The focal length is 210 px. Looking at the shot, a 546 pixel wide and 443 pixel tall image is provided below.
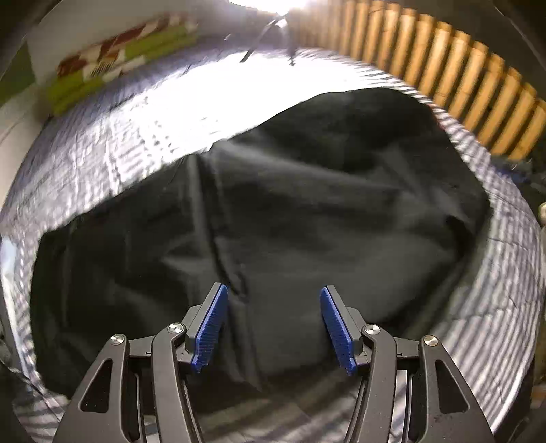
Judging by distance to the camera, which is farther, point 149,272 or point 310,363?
point 149,272

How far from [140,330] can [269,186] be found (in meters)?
0.15

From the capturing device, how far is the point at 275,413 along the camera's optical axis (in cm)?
9.7

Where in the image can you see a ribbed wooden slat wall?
[461,78]

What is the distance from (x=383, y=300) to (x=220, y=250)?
0.12m

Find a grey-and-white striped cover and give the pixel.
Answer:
[130, 136]

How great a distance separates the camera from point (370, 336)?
69mm

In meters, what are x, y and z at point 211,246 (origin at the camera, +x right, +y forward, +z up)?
(-0.047, 0.153, -0.010)

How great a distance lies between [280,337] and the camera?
0.378ft

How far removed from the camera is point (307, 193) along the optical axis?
0.545 ft

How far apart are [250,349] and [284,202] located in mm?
110

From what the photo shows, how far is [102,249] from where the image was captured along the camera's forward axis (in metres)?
0.15

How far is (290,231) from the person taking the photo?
157 mm

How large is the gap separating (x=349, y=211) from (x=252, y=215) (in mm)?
78

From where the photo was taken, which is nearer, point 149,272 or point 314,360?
point 314,360

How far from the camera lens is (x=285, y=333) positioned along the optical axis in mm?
116

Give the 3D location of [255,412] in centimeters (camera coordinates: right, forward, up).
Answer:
(-1.1, 9.7, -11.5)

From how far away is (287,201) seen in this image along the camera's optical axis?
0.17 m
